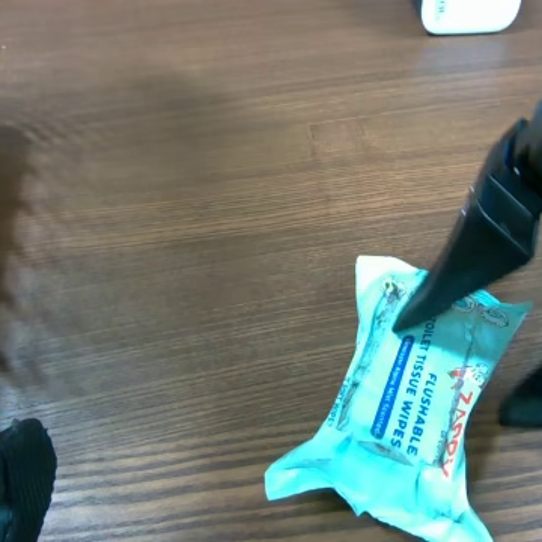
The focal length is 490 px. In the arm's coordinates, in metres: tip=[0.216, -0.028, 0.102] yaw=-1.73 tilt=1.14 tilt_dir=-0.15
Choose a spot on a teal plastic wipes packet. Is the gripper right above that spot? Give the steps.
Teal plastic wipes packet: at (383, 453)
Where the gripper would land: below the image
Gap right in the image ~ 0.026 m
Gap up in the image ~ 0.025 m
Image right, in the arm's axes = (cos(yaw), sin(yaw)) = (cos(-1.73), sin(-1.73)) = (-0.159, -0.987)
Image up, in the arm's axes = (-sin(yaw), cos(yaw)) = (0.987, -0.159)
Move = gap right * image right + gap up * image up = 0.026 * (-0.159, -0.987) + 0.025 * (0.987, -0.159) = (0.021, -0.030) m
Goal = tip + move = (0.216, -0.028) + (0.021, -0.030) = (0.237, -0.058) m
Length of the move = sqrt(0.021**2 + (-0.030)**2) = 0.037 m
Lined up (within 0.02 m)? 0.037 >= 0.02, so no
